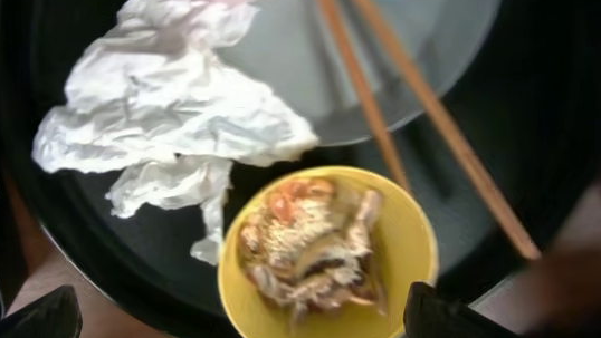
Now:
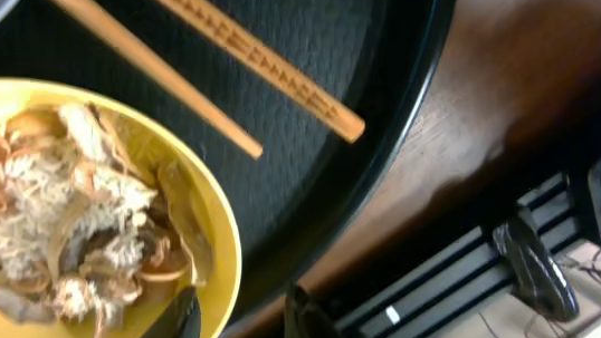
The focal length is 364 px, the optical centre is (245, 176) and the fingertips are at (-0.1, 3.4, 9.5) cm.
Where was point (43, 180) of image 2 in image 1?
[317, 217]
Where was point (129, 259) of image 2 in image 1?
[344, 281]
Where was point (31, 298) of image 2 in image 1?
[279, 279]
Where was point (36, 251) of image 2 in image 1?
[291, 253]
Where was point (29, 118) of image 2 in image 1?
[325, 181]
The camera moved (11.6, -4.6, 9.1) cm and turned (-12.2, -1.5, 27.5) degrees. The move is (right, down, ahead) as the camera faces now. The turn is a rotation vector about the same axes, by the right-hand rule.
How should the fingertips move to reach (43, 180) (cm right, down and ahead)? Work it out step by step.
In image 1: (317, 217)
Lens distortion: small
With the camera's turn undone = (317, 217) rotated by (12.2, 1.5, -27.5) degrees = (320, 101)
Shift in x = 320 - 43 = 277 px
Pixels from centre = 320 - 245 = 75 px
Depth = (focal length * move right - pixels from centre * move ahead) / shift = (364 * 11.6 - 75 * 9.1) / 277 = (4222.4 - 682.5) / 277 = 3539.9 / 277 = 12.8 cm
Right of the camera = (x - centre x) * depth / focal length = (43 - 245) * 12.8 / 364 = -7.1 cm
Down from the camera = (y - centre y) * depth / focal length = (180 - 176) * 12.8 / 364 = 0.1 cm
Offset = (right, down, depth) - fingertips = (-7.1, 0.1, 12.8) - (-0.1, 3.4, 9.5) = (-7.0, -3.3, 3.3) cm
If I closed now, would that point be between the fingertips? no
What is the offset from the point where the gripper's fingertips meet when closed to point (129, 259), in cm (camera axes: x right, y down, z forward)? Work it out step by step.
In image 1: (344, 281)
Lens distortion: small
With the camera's turn undone = (344, 281) rotated by (12.2, 1.5, -27.5) degrees = (370, 146)
Shift in x = 370 - 129 = 241 px
Pixels from centre = 370 - 245 = 125 px
Depth = (focal length * move right - pixels from centre * move ahead) / shift = (364 * 11.6 - 125 * 9.1) / 241 = (4222.4 - 1137.5) / 241 = 3084.9 / 241 = 12.8 cm
Right of the camera = (x - centre x) * depth / focal length = (129 - 245) * 12.8 / 364 = -4.1 cm
Down from the camera = (y - centre y) * depth / focal length = (259 - 176) * 12.8 / 364 = 2.9 cm
Offset = (right, down, depth) - fingertips = (-4.1, 2.9, 12.8) - (-0.1, 3.4, 9.5) = (-4.0, -0.5, 3.3) cm
If I closed now, would that point be between the fingertips? no
